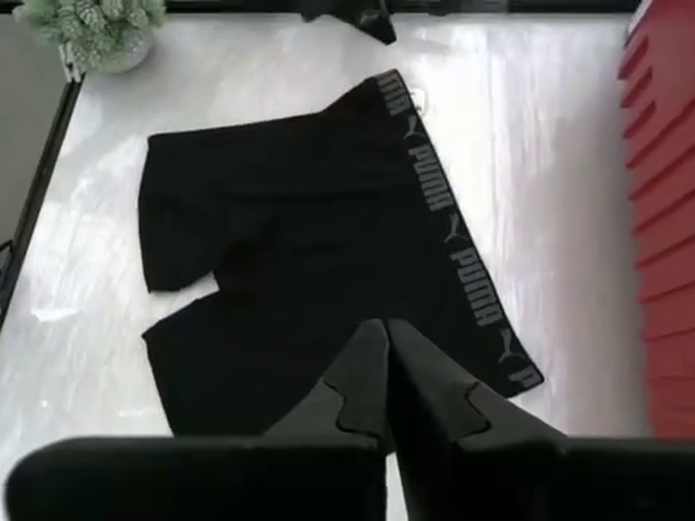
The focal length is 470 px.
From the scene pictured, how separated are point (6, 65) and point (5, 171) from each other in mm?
453

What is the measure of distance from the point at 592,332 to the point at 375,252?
8.58 inches

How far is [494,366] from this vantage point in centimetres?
43.6

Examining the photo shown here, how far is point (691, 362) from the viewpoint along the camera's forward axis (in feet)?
1.14

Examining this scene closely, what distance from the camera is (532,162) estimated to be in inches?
19.86

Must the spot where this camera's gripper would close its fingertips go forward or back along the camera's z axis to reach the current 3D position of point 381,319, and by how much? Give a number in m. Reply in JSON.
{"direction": "forward", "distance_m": 0.352}

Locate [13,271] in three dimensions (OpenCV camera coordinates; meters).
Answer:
(-0.366, 0.012, 0.502)

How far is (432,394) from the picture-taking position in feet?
0.23

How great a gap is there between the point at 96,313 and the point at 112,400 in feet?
0.30

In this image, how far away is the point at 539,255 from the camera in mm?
471

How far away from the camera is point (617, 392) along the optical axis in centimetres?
41.8

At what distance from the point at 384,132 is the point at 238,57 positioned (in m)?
0.21

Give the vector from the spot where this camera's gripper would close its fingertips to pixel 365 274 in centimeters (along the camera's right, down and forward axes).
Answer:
(1.0, -0.5, 36.7)

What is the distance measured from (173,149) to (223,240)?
132 mm

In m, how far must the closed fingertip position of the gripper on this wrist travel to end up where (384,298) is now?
0.36

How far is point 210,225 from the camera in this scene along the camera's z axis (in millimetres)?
504

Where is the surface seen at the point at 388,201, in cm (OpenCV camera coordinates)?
(4.3, -6.2, 49.9)

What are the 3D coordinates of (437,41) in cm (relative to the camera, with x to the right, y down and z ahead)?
(10.8, -26.2, 56.1)

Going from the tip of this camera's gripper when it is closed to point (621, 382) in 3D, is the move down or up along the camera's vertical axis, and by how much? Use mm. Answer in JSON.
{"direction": "down", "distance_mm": 90}

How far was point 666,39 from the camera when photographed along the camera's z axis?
0.40m

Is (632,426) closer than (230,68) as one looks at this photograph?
Yes

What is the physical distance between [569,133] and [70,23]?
0.53 metres

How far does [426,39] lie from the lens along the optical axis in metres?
0.56
